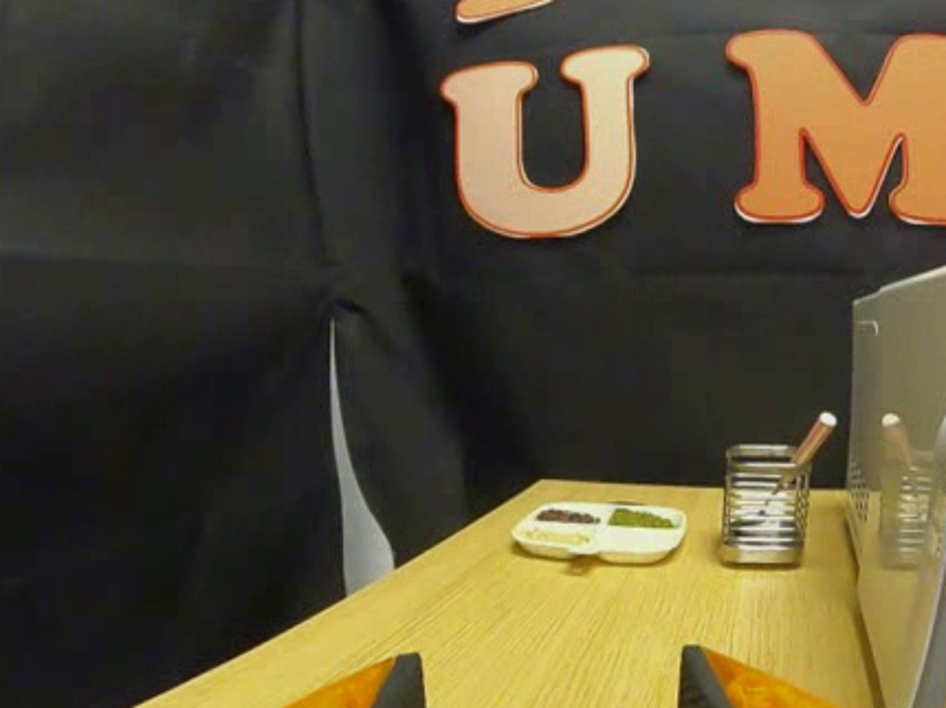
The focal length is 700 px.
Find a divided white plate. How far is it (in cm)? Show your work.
Location: (601, 526)
Endpoints: (516, 525), (683, 537)
Size in pixels = sqrt((683 - 516)**2 + (537 - 525)**2) = 167 px
True size ~ 15.8 cm
Depth = focal length * true size / size in pixels = 700 * 15.8 / 167 = 66.2 cm
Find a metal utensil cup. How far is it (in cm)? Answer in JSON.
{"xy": [762, 506], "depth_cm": 58.9}
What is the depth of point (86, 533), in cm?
65.2
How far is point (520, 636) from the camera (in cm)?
42.7
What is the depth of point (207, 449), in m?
0.834
